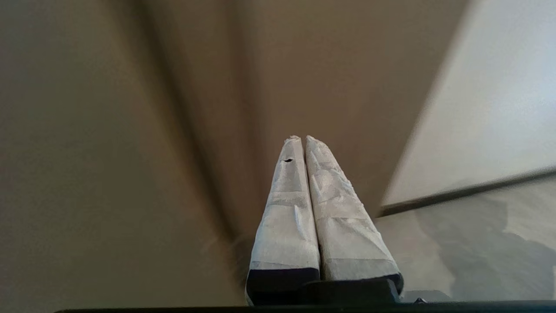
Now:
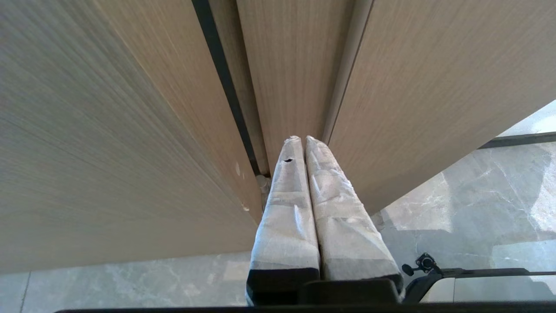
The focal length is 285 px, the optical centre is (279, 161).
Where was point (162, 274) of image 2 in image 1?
out of view
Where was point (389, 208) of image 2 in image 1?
hidden
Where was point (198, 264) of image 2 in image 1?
out of view
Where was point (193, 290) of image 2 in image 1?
out of view
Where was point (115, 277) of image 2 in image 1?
out of view
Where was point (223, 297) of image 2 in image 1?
out of view
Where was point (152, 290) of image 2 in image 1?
out of view
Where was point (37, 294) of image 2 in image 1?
out of view
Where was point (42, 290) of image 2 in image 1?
out of view
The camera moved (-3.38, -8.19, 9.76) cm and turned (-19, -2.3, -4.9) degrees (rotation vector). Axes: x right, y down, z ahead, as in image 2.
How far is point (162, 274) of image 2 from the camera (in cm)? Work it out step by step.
Match in image 1: out of view, so can't triangulate
Estimated depth ~ 69.2 cm
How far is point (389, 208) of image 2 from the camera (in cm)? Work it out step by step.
Match in image 1: hidden, so can't triangulate
Estimated depth ~ 70.6 cm
